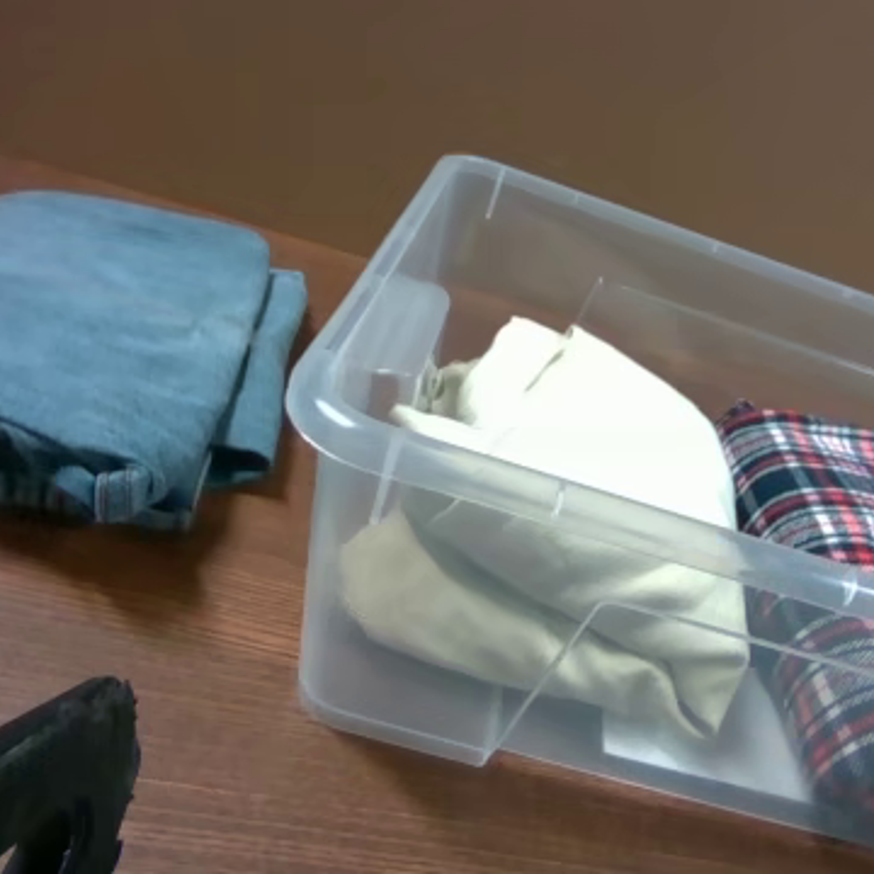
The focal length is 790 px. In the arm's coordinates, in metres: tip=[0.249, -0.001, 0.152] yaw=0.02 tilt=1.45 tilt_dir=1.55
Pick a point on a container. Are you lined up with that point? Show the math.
Container: pixel (566, 559)
Spot straight below the gripper: below the picture
Offset right in the picture ≈ 0.031 m
Offset up in the picture ≈ 0.097 m
Picture right, in the arm's axes = (cos(yaw), sin(yaw)) = (cos(0.02), sin(0.02)) = (1.000, 0.020)
Picture up, in the arm's axes = (-sin(yaw), cos(yaw)) = (-0.020, 1.000)
Move = offset right · picture right + offset up · picture up = 0.031 · (1.000, 0.020) + 0.097 · (-0.020, 1.000) = (0.029, 0.098) m
Goal = tip + move = (0.249, -0.001) + (0.029, 0.098) = (0.278, 0.097) m
Distance to move = √(0.029² + 0.098²) = 0.102 m
Lined up (within 0.02 m)? 0.102 ≥ 0.02, so no
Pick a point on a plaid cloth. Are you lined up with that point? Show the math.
Plaid cloth: pixel (858, 523)
Spot straight below the gripper: below the picture
Offset right in the picture ≈ 0.188 m
Offset up in the picture ≈ 0.213 m
Picture right, in the arm's axes = (cos(yaw), sin(yaw)) = (cos(0.02), sin(0.02)) = (1.000, 0.020)
Picture up, in the arm's axes = (-sin(yaw), cos(yaw)) = (-0.020, 1.000)
Move = offset right · picture right + offset up · picture up = 0.188 · (1.000, 0.020) + 0.213 · (-0.020, 1.000) = (0.184, 0.217) m
Goal = tip + move = (0.249, -0.001) + (0.184, 0.217) = (0.433, 0.216) m
Distance to move = √(0.184² + 0.217²) = 0.285 m
Lined up (within 0.02 m)? 0.285 ≥ 0.02, so no
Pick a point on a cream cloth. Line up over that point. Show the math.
Cream cloth: pixel (600, 426)
Spot straight below the gripper: below the picture
Offset right in the picture ≈ 0.066 m
Offset up in the picture ≈ 0.235 m
Picture right, in the arm's axes = (cos(yaw), sin(yaw)) = (cos(0.02), sin(0.02)) = (1.000, 0.020)
Picture up, in the arm's axes = (-sin(yaw), cos(yaw)) = (-0.020, 1.000)
Move = offset right · picture right + offset up · picture up = 0.066 · (1.000, 0.020) + 0.235 · (-0.020, 1.000) = (0.061, 0.236) m
Goal = tip + move = (0.249, -0.001) + (0.061, 0.236) = (0.310, 0.235) m
Distance to move = √(0.061² + 0.236²) = 0.244 m
Already lined up (within 0.02 m)? 0.244 ≥ 0.02, so no
